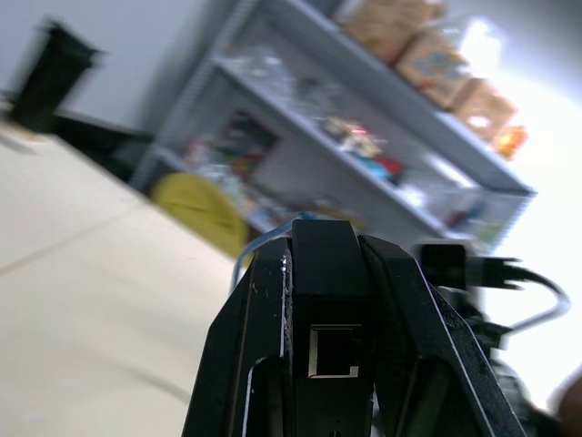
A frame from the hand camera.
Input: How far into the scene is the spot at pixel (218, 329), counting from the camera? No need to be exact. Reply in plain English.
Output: It's roughly 65 mm from the lens.
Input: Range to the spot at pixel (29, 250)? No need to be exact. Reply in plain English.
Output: 350 mm or so.
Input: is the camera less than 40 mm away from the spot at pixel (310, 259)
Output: No
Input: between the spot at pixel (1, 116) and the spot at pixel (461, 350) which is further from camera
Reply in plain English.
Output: It's the spot at pixel (1, 116).
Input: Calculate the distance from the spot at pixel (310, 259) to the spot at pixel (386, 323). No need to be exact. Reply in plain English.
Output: My estimate is 24 mm.
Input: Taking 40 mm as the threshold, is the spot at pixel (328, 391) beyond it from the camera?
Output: Yes
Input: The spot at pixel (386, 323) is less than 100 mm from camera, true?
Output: Yes
